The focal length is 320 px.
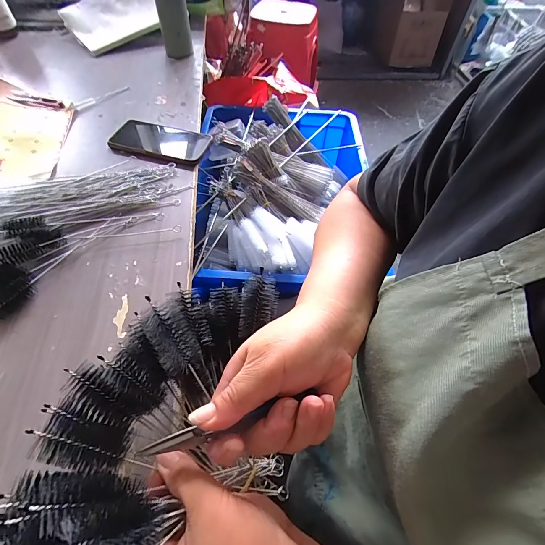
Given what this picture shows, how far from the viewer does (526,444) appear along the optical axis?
6.58 inches

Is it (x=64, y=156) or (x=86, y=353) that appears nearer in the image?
(x=86, y=353)

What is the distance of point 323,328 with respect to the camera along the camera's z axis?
214mm

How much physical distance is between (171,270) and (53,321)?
0.448 feet

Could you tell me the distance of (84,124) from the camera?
0.572m

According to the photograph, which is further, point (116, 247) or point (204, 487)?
point (116, 247)

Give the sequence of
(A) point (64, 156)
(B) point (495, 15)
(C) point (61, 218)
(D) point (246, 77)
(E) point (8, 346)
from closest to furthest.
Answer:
(E) point (8, 346) → (C) point (61, 218) → (A) point (64, 156) → (D) point (246, 77) → (B) point (495, 15)

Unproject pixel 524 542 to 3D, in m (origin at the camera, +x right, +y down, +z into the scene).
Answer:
(0.126, 0.135, 0.160)

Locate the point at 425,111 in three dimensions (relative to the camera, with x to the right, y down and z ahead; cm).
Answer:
(94.1, -98.7, 195.1)

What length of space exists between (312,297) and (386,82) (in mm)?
2363

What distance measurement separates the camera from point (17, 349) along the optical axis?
0.333 meters

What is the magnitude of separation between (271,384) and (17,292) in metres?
0.336

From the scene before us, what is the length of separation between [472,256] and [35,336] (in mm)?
412

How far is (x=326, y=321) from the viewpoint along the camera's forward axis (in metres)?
0.217

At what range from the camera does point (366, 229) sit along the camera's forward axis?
0.313m

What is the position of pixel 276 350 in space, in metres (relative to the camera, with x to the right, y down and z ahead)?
(0.003, 0.049, 0.202)

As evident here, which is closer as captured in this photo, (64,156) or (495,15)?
(64,156)

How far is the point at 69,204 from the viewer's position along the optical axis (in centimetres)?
43.0

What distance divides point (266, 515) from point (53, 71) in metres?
0.898

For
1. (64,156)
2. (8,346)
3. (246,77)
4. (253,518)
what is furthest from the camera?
(246,77)

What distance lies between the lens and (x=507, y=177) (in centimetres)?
19.1

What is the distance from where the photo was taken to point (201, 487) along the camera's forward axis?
0.642 ft

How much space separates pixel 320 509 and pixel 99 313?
1.109ft
